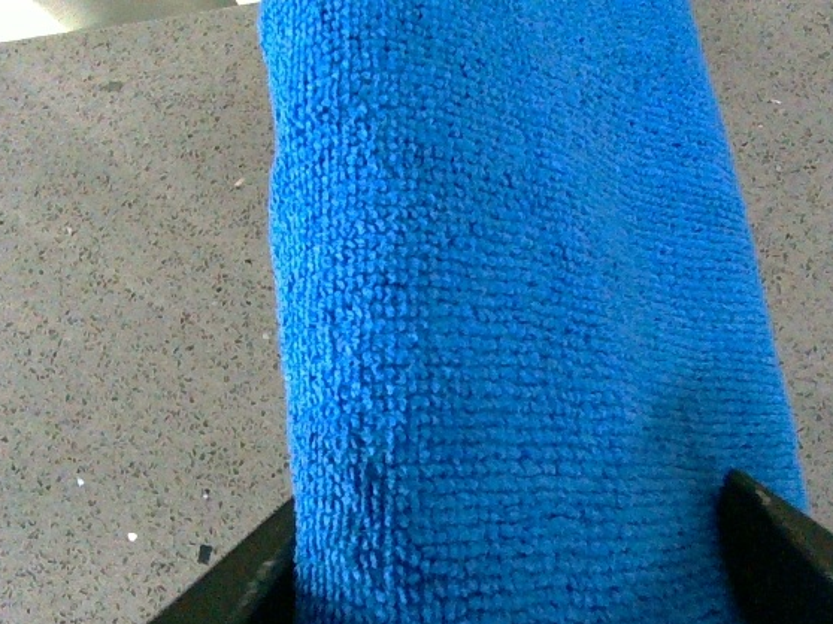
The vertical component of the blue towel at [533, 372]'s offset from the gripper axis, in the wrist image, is 0.029 m up.
